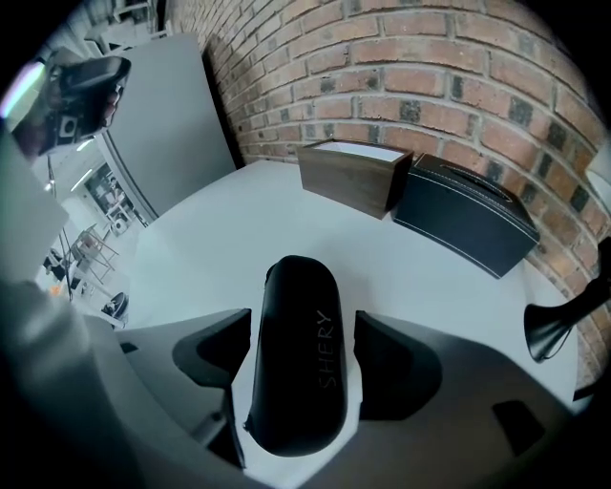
Question: In this picture, how far from the camera is the spot at (262,265)? Give it in mm. Roughly is fine. Number only.
Answer: 200

Question: In this picture, how far from the camera is the spot at (328,196)? Give it in mm. Roughly is fine. Number only.
Answer: 286

Question: In this picture, how far from the camera is the spot at (367,226)? Give it in mm. Roughly is fine. Number only.
Answer: 220

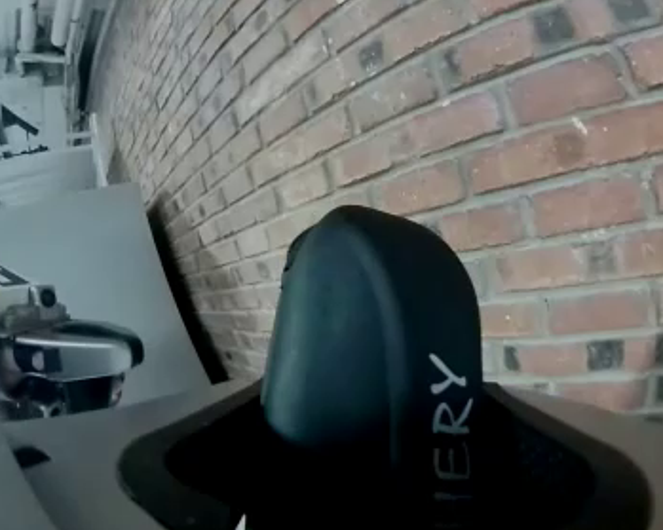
Question: In this picture, how far from the camera is the black computer mouse at (354,422)? Give it in mm. Roughly is fine. Number only.
Answer: 84

Question: In this picture, how far from the camera is the spot at (643,295)? Give it in mm. Roughly is fine. Number only.
Answer: 188

Question: In this picture, how far from the camera is the spot at (152,274)? Give it in mm. Roughly is fine. Number only.
Answer: 817

